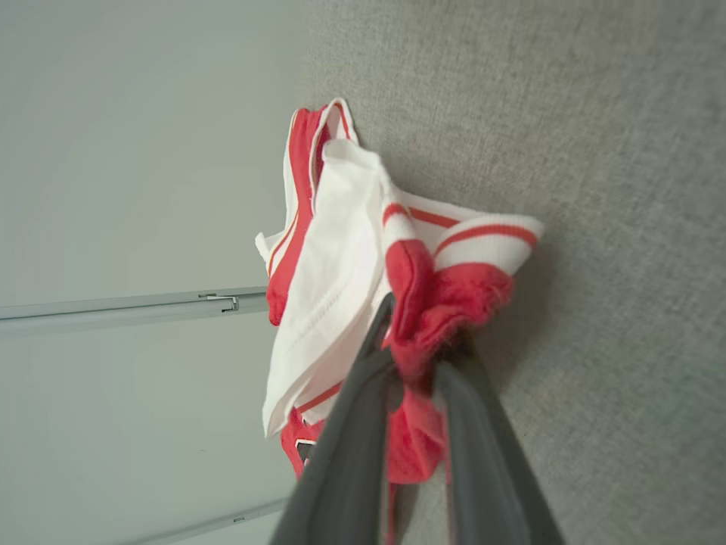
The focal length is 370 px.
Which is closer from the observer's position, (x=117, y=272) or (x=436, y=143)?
(x=436, y=143)

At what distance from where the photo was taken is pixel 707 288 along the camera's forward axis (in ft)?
0.22

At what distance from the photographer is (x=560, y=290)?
0.305 feet

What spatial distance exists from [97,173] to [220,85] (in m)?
0.22

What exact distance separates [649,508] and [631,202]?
75mm

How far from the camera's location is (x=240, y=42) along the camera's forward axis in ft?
1.83

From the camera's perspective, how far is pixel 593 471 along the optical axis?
9.4cm

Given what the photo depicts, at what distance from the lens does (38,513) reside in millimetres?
852

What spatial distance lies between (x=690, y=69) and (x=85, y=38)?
25.99 inches

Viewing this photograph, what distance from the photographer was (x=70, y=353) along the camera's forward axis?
695mm

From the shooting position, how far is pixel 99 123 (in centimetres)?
55.0

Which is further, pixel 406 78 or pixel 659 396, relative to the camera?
pixel 406 78

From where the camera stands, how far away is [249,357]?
83.1 centimetres

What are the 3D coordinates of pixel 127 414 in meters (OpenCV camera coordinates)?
(-0.471, 0.285, 0.796)

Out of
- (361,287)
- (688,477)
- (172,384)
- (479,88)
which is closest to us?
(688,477)

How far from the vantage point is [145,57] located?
0.53m

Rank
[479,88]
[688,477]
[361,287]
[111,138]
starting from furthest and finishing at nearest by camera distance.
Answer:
1. [111,138]
2. [361,287]
3. [479,88]
4. [688,477]

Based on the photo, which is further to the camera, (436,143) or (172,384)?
(172,384)

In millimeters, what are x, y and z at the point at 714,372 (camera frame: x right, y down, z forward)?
(71, 21, 68)

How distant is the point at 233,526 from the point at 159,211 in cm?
89.7

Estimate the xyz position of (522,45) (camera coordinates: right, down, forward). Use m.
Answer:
(0.040, -0.056, 0.088)

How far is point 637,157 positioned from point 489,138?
40 millimetres
